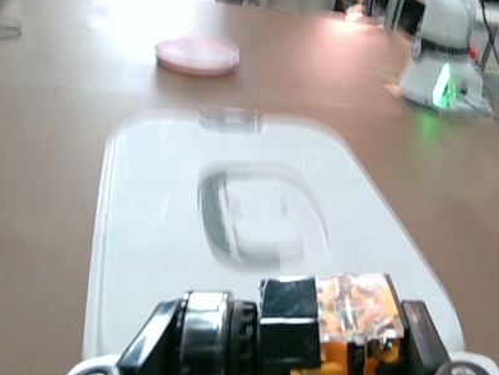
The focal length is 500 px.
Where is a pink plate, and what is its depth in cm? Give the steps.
Pixel: (195, 55)
Endpoints: (157, 56), (238, 56)
Size in pixels = 238 - 157 = 81 px
True size: about 18.2 cm
Distance from the camera = focal length * true size / size in pixels = 500 * 18.2 / 81 = 112.3 cm
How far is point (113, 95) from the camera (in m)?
0.877
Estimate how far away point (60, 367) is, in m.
0.409
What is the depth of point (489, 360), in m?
0.501
